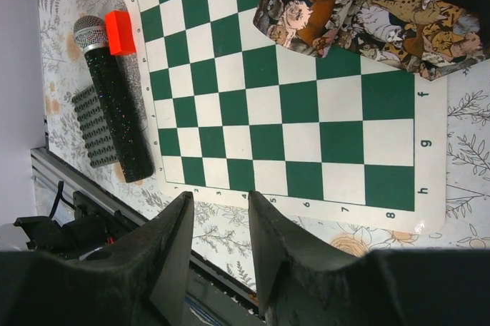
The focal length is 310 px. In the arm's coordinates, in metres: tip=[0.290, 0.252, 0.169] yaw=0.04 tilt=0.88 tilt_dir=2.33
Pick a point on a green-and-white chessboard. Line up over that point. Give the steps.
Green-and-white chessboard: at (285, 124)
Spot straight below the gripper: (337, 141)
Error right in the image ≈ -0.050 m
Error up in the image ≈ 0.011 m
Image right, in the arm's axes = (cos(yaw), sin(yaw)) = (cos(0.04), sin(0.04)) = (0.999, 0.040)
Image up, in the arm's axes = (-sin(yaw), cos(yaw)) = (-0.040, 0.999)
Move = error right × image right + error up × image up = -0.050 × (0.999, 0.040) + 0.011 × (-0.040, 0.999) = (-0.050, 0.009) m
Goal = tip + move = (0.290, 0.252) + (-0.050, 0.009) = (0.240, 0.261) m
Length of the move = √((-0.050)² + 0.009²) = 0.051 m
Lined up before moving (within 0.02 m)? 0.051 ≥ 0.02, so no
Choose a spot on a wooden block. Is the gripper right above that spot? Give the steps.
Wooden block: at (117, 18)
Spot straight below the gripper: (337, 141)
Error right in the image ≈ -0.277 m
Error up in the image ≈ 0.128 m
Image right, in the arm's axes = (cos(yaw), sin(yaw)) = (cos(0.04), sin(0.04)) = (0.999, 0.040)
Image up, in the arm's axes = (-sin(yaw), cos(yaw)) = (-0.040, 0.999)
Move = error right × image right + error up × image up = -0.277 × (0.999, 0.040) + 0.128 × (-0.040, 0.999) = (-0.282, 0.117) m
Goal = tip + move = (0.290, 0.252) + (-0.282, 0.117) = (0.008, 0.369) m
Length of the move = √((-0.282)² + 0.117²) = 0.305 m
Lined up (within 0.02 m)? 0.305 ≥ 0.02, so no
